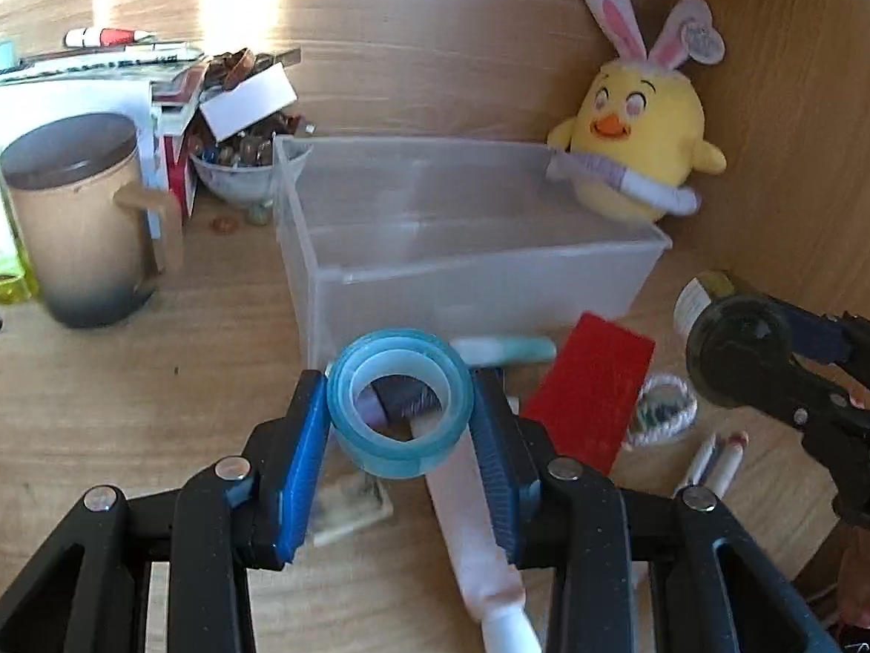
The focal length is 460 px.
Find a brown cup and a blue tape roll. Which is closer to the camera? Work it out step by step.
Brown cup: at (81, 201), depth: about 19.2 cm
Blue tape roll: at (419, 355), depth: about 12.2 cm
Depths: 12.2 < 19.2
Answer: blue tape roll
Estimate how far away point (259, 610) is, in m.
0.142
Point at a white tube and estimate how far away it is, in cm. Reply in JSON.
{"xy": [489, 583], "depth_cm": 15.1}
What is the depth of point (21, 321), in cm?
23.1
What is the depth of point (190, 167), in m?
0.334
